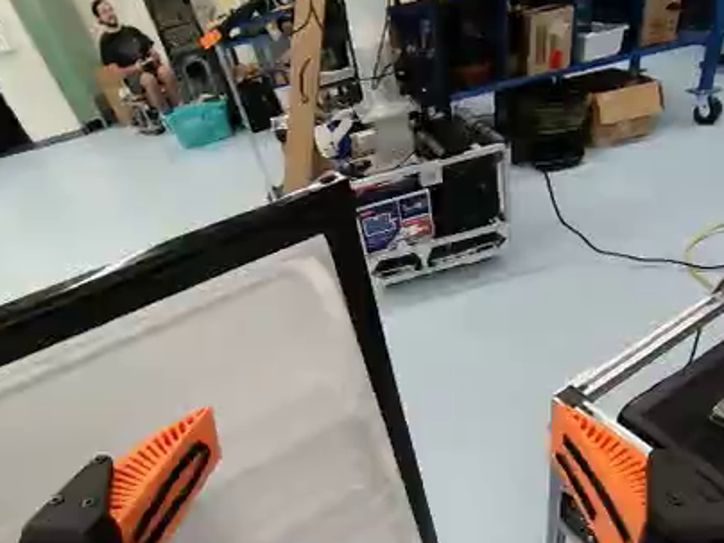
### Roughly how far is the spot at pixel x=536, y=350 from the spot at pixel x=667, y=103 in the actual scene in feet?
7.6

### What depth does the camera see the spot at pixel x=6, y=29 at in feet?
17.9

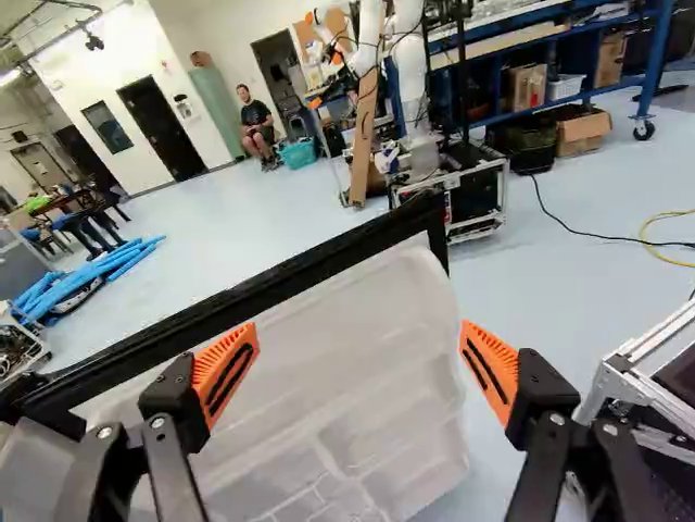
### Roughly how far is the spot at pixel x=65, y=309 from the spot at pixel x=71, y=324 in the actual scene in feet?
1.0

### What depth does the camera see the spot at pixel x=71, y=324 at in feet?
7.3

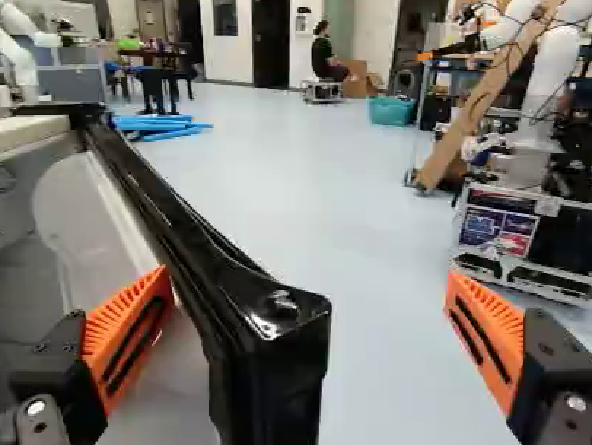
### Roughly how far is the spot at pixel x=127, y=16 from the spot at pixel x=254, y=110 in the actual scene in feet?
13.3

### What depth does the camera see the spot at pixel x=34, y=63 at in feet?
7.6

